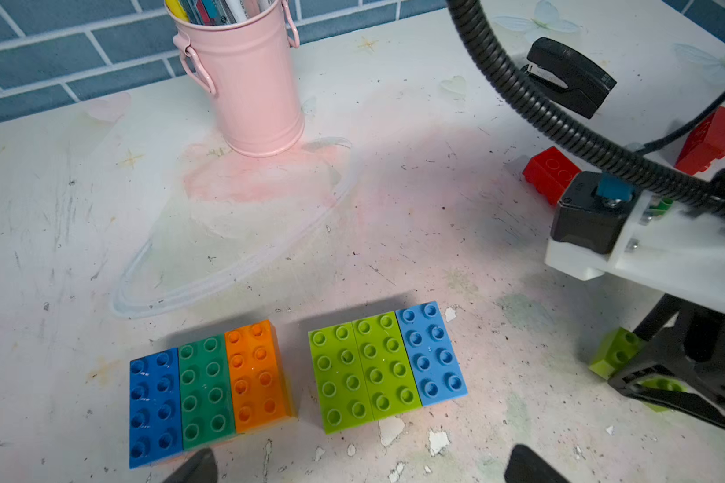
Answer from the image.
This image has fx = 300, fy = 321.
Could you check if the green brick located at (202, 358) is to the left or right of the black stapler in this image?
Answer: Left.
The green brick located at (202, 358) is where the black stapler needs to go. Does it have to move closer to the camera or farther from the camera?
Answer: Closer.
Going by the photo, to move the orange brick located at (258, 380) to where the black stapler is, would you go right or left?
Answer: Right.
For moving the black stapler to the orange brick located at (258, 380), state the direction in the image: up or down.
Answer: Down.
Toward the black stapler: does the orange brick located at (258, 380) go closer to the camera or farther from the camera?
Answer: Farther.
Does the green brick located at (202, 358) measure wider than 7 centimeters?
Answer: No.
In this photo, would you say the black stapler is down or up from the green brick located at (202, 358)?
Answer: Up.
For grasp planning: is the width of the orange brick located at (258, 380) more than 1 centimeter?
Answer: Yes.
